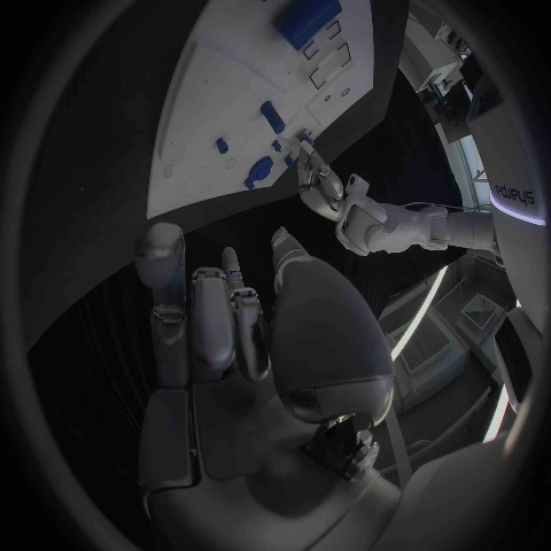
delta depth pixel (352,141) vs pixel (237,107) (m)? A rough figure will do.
0.40 metres

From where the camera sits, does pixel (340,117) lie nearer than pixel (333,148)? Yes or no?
yes

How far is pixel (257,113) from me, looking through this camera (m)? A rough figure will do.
0.16 metres

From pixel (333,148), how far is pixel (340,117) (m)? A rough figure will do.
0.21 metres

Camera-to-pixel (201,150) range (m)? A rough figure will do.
0.16 metres

